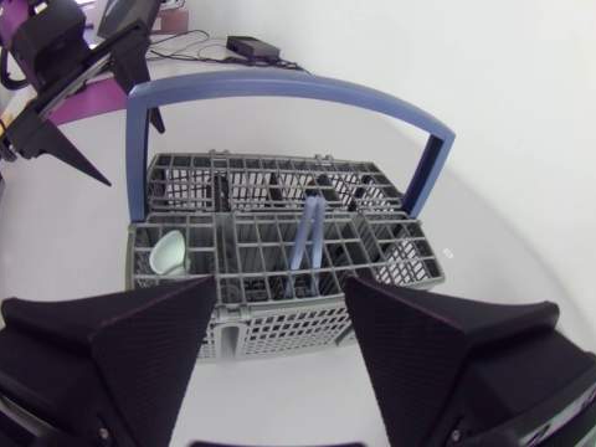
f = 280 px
Prompt: Figure out the depth difference between the surface at <229, 27> and the closer spoon located at <173, 252>
Reply in plain English.
Response: With the spoon located at <173, 252> set to zero depth, the surface at <229, 27> sits at 107.8 cm.

Prompt: How far are the basket located at <270, 248> and the spoon located at <173, 252> from each other? Reply in plain English.
Response: A straight line from the basket located at <270, 248> to the spoon located at <173, 252> would be 6.1 cm long.

Prompt: How much distance lies between the surface at <519, 287> and the surface at <428, 86>, point to point? Reply in plain English.
Response: The segment joining the surface at <519, 287> and the surface at <428, 86> has a length of 50.7 cm.

